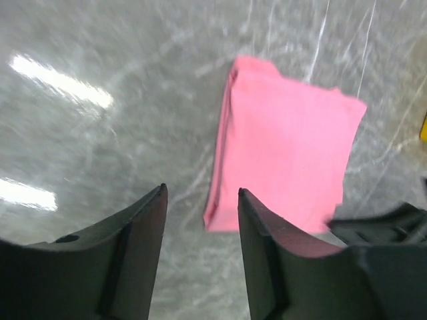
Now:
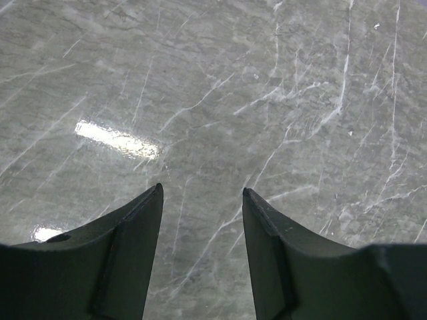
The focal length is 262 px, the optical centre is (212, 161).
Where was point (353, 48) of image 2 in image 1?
[332, 8]
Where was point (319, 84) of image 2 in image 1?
[292, 49]
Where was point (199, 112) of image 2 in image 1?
[156, 69]
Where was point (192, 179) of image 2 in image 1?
[145, 147]
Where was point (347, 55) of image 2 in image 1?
[325, 17]
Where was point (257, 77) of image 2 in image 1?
[225, 34]
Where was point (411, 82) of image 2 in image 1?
[380, 55]
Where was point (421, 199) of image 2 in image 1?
[369, 172]
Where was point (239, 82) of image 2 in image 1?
[204, 37]
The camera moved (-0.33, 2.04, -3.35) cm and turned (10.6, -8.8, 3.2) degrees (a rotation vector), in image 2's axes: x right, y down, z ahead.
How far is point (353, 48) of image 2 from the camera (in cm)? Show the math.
In image 1: (332, 8)
Lens distortion: small
Corrected for the turn = (332, 8) rotated by (-10.6, 8.8, -3.2) degrees = (363, 51)
Shift in x = 363 - 353 = 10 px
Pixels from centre = 363 - 212 = 151 px
Depth = (focal length · move right - pixels from centre · move ahead) / shift = (262 · (-0.33) - 151 · (-3.35)) / 10 = (-86.46 - (-505.85)) / 10 = 419.39 / 10 = 41.9 cm
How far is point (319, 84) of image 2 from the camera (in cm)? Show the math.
In image 1: (292, 49)
Lens distortion: small
Corrected for the turn = (292, 49) rotated by (-10.6, 8.8, -3.2) degrees = (327, 93)
Shift in y = 93 - 84 = 9 px, too small to triangulate
Estimated depth ≈ 39.8 cm
